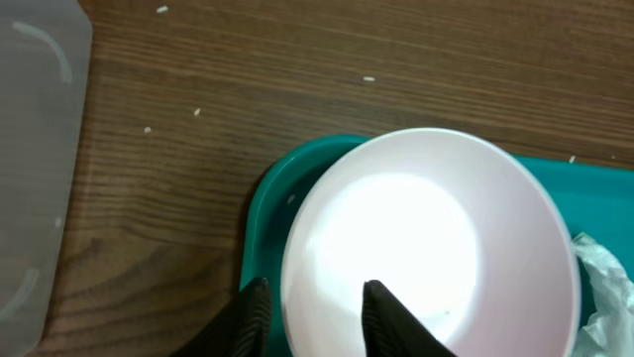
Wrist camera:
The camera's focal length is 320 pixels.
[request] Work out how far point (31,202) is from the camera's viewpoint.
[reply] 0.151m.
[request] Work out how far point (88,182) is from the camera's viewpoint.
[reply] 0.157m.
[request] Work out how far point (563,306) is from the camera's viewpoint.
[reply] 0.127m.
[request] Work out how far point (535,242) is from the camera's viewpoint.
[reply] 0.138m.
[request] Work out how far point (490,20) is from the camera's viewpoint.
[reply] 0.210m.
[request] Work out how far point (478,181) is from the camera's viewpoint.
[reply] 0.147m.
